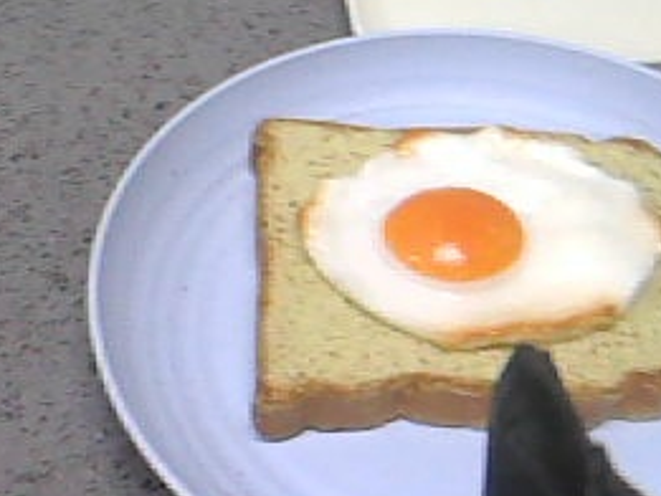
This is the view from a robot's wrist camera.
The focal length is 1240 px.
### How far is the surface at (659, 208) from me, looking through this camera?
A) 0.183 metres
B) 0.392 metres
B)

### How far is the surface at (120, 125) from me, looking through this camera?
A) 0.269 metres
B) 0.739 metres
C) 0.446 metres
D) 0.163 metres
C)

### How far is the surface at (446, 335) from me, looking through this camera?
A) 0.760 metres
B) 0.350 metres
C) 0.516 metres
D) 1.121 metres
B)

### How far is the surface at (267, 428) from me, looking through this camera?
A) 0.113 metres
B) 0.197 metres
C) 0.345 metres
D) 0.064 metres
C)

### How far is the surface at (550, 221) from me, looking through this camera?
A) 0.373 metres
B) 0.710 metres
A)

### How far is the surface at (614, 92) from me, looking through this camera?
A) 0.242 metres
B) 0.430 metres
B)

